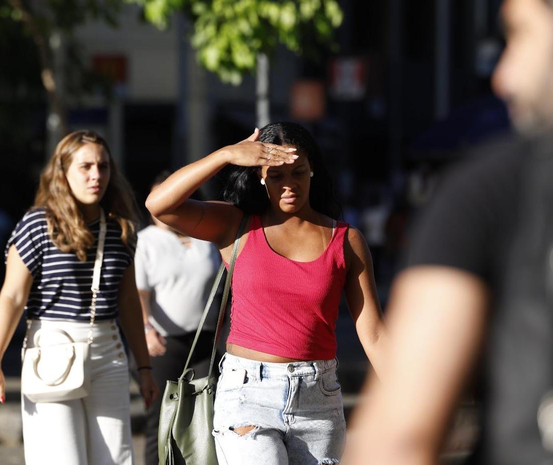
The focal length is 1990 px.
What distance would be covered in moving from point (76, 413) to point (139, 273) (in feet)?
7.74

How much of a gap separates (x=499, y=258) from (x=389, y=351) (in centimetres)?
30

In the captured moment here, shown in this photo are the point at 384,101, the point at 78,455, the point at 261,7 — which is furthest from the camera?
the point at 384,101

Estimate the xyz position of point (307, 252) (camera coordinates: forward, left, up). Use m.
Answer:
(6.74, -0.11, -0.07)

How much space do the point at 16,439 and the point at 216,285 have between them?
22.4ft

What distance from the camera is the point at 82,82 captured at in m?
23.1

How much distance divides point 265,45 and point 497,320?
1533 cm

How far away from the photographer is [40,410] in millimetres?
8023

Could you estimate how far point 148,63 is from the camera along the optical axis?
126ft

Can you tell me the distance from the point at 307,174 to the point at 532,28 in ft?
13.8

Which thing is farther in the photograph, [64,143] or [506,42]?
[64,143]

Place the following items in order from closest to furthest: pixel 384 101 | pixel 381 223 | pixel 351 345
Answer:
pixel 351 345
pixel 381 223
pixel 384 101

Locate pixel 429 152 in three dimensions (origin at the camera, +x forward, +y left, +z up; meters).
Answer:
(28.52, -2.19, 1.14)

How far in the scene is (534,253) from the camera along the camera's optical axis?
2.70 m

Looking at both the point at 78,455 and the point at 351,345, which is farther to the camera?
the point at 351,345

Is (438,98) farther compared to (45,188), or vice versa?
(438,98)

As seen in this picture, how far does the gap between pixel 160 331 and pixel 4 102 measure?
19130 mm

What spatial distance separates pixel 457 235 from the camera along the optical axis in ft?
9.33

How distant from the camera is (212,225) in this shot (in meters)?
6.86

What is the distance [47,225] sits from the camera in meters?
8.34

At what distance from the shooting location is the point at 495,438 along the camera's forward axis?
275cm

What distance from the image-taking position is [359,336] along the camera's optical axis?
6.94 metres

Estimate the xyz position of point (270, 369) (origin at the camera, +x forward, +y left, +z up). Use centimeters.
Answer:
(640, 2, -44)
